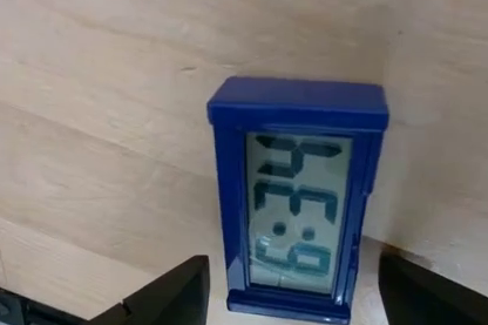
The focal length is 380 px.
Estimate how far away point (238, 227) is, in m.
0.093
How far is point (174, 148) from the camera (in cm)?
9.8
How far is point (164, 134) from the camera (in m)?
0.096
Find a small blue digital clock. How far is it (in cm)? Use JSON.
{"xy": [298, 127], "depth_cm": 7.5}
